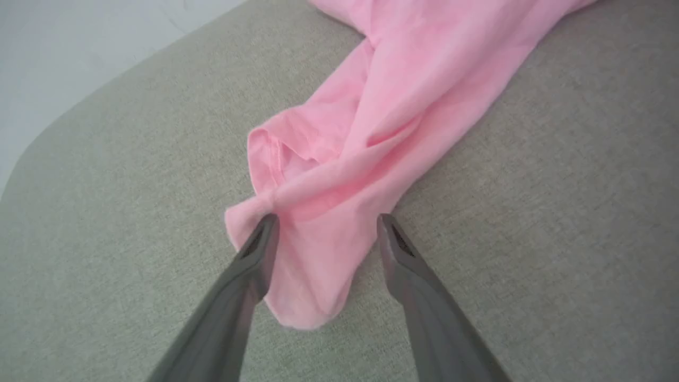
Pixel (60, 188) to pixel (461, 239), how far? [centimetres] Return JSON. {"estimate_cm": 35}
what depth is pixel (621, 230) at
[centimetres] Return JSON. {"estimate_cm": 11}
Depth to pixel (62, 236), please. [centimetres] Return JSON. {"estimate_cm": 20}
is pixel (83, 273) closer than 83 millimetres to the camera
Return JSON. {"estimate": false}
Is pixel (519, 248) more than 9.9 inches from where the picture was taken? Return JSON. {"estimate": false}
